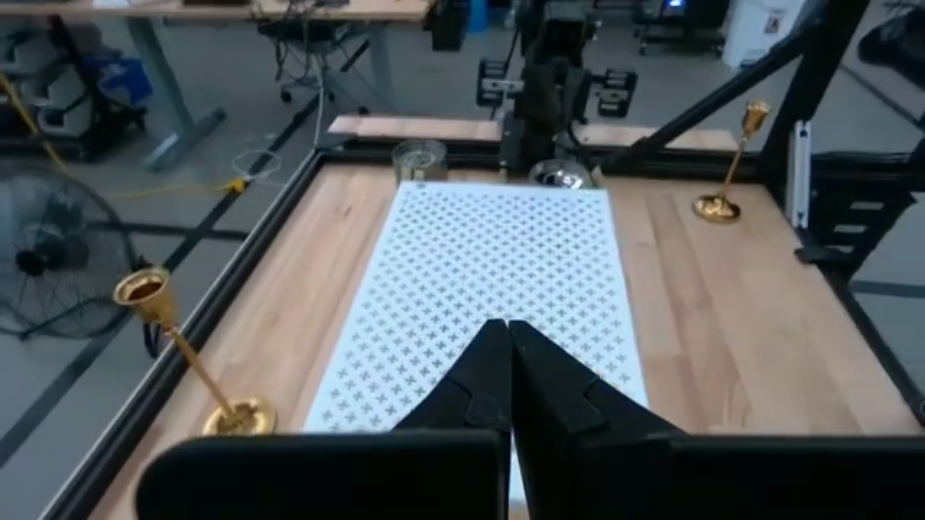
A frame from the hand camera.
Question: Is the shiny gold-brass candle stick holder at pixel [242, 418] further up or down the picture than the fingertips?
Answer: The shiny gold-brass candle stick holder at pixel [242, 418] is further down in the picture.

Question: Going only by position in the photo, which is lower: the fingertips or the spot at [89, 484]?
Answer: In the photo, the spot at [89, 484] appears lower than the fingertips.

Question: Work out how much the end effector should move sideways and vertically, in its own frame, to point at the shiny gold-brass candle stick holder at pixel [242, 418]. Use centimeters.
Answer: To line the gripper up with the shiny gold-brass candle stick holder at pixel [242, 418] in its own frame, it should move 22.1 centimeters left and 22.8 centimeters down.

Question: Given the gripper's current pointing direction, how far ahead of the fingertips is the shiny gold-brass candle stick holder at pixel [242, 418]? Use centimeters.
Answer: The shiny gold-brass candle stick holder at pixel [242, 418] is 26.3 centimeters ahead.

